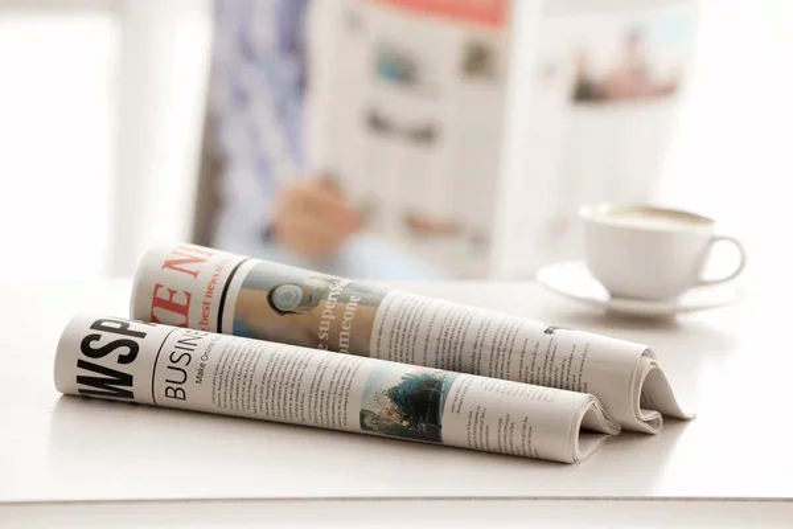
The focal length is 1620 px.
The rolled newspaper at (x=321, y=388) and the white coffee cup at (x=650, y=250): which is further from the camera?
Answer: white coffee cup
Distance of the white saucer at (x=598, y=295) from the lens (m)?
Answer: 1.190
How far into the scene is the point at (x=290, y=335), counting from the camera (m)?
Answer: 0.992
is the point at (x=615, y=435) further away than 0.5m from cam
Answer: Yes.
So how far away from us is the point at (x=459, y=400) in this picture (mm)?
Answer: 920
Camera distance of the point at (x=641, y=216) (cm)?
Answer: 122.6
